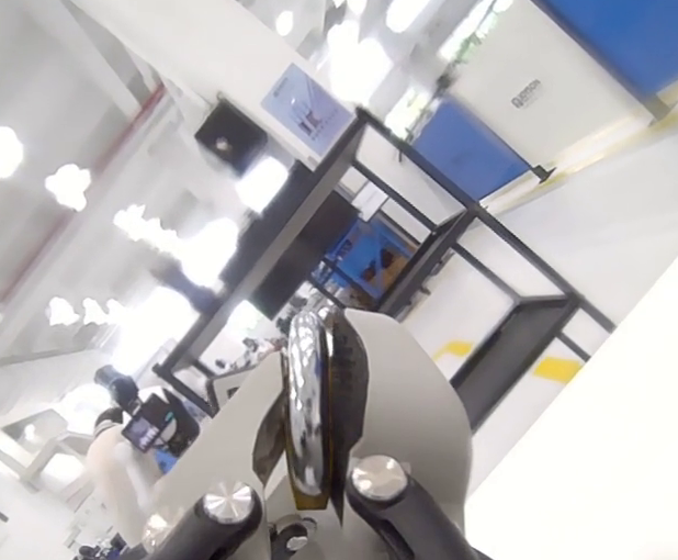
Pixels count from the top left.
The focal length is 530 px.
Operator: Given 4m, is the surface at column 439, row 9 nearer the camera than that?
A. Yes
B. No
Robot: B. No
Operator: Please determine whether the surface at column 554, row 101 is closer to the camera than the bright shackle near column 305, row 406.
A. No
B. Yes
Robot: A. No
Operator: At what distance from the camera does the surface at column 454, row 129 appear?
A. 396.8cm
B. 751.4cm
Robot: A. 396.8cm
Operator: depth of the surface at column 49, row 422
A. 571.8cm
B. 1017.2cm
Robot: A. 571.8cm
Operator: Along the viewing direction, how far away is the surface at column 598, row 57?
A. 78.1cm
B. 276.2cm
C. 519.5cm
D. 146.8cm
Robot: B. 276.2cm
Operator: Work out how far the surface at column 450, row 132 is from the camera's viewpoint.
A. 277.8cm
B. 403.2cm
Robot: B. 403.2cm
